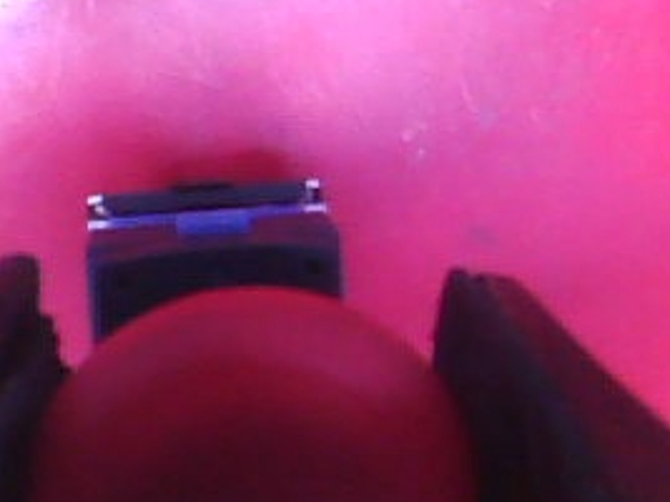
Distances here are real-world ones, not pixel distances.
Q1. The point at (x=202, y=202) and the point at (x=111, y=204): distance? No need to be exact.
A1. 0.01 m

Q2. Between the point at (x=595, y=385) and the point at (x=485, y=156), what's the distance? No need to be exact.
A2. 0.08 m

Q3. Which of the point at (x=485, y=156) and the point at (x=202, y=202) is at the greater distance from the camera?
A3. the point at (x=485, y=156)

